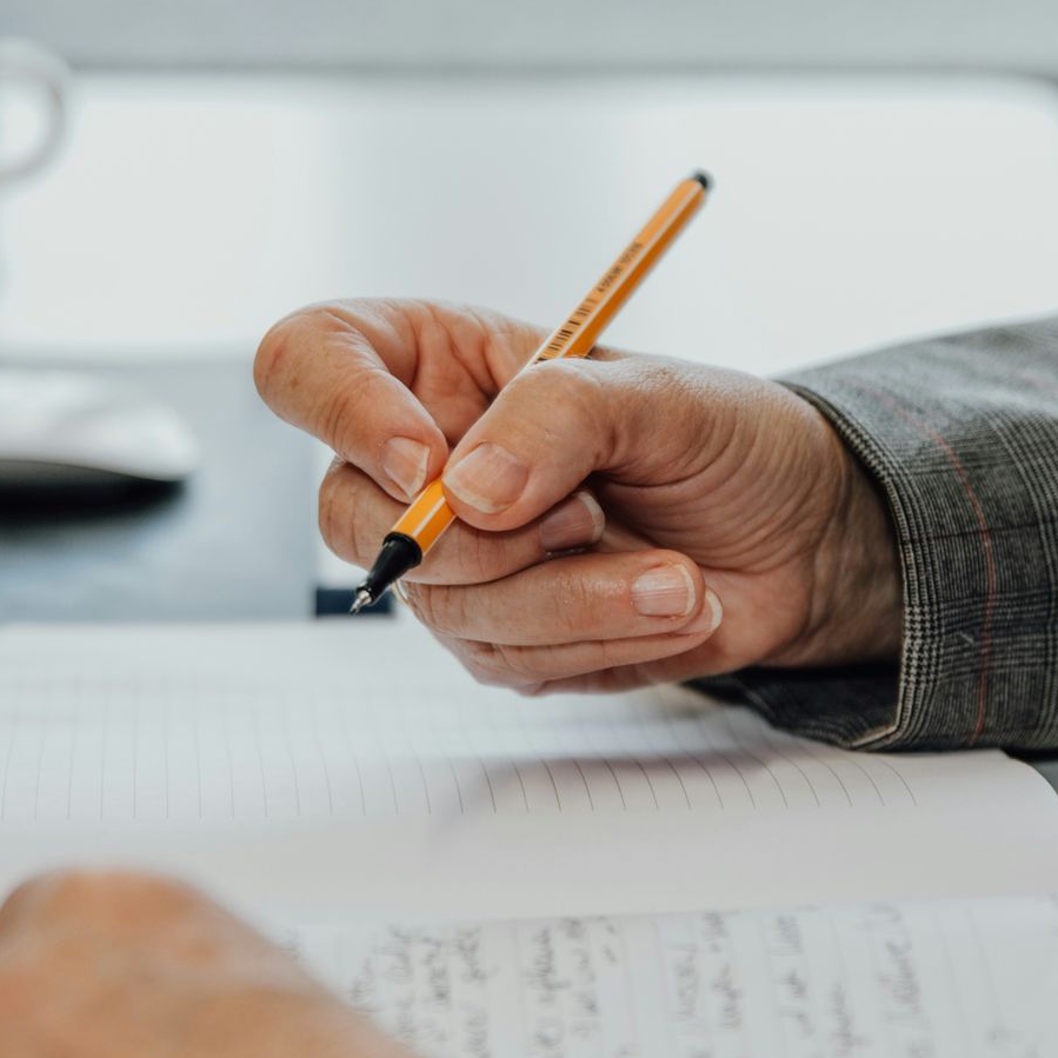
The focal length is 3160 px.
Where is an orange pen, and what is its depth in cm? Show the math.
Pixel: (552, 348)
Opposite edges: (348, 611), (705, 177)
Size in the image = sqrt((705 - 348)^2 + (611 - 177)^2) = 562 px
Physical size ≈ 10.7 cm
Depth = focal length * physical size / size in the image = 3160 * 10.7 / 562 = 60.2 cm
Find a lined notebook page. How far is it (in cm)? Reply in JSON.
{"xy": [283, 791], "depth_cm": 54.5}
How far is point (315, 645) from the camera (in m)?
0.614
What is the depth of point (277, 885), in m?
0.524
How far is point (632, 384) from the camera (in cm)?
56.3
